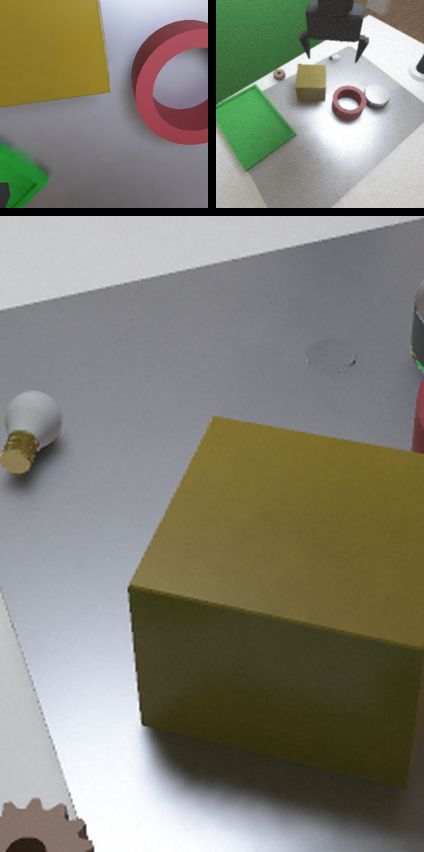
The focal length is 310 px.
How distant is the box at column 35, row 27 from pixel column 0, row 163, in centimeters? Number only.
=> 19.0
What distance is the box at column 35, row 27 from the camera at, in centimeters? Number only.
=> 21.4
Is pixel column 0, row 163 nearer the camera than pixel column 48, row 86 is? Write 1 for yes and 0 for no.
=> 0
